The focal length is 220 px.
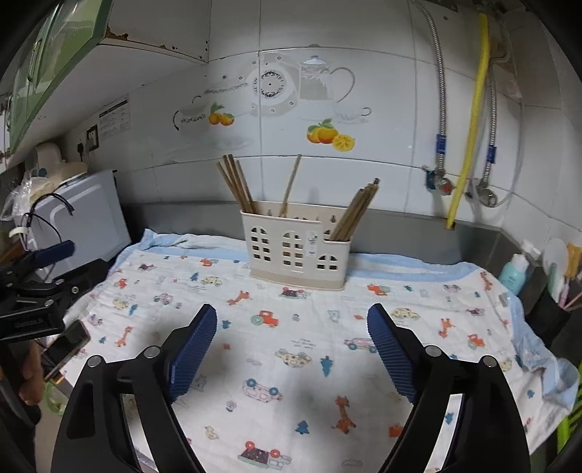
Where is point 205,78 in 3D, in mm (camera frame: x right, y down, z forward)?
(-196, -390, 378)

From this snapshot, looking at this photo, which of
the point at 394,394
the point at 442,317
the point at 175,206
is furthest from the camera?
the point at 175,206

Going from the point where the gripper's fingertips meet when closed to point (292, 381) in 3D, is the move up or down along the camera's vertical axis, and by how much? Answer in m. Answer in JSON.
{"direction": "down", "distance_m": 0.141}

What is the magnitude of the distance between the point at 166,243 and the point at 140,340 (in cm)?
32.9

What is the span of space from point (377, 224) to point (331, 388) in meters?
0.351

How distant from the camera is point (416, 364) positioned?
0.066m

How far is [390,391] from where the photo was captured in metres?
0.232

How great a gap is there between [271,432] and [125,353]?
267mm

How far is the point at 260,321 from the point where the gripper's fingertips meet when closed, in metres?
0.246

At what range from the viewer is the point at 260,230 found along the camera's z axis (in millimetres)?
390

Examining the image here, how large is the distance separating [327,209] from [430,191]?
261mm

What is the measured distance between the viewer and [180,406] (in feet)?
0.698

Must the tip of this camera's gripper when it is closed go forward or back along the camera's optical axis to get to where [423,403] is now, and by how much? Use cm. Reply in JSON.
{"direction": "back", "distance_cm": 8.1}

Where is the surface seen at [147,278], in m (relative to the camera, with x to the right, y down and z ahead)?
(-0.333, 0.073, 0.442)

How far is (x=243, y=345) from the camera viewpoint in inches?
12.26

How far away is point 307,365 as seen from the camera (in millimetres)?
281

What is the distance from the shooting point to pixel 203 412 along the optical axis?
0.698 ft

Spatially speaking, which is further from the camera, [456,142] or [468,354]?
[456,142]

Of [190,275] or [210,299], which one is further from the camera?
[190,275]

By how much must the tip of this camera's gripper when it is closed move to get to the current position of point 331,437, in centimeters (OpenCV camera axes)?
(4.7, 18.5, 5.9)

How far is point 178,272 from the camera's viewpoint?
18.24 inches

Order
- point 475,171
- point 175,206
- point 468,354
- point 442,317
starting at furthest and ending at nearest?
point 175,206, point 475,171, point 442,317, point 468,354

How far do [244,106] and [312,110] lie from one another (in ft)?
0.480

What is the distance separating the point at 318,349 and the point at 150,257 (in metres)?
0.483

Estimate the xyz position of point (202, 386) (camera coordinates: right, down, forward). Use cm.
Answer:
(-12.0, 19.0, 24.6)

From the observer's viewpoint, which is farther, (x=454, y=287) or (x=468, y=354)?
(x=454, y=287)

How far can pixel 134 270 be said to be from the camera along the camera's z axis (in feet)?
1.526
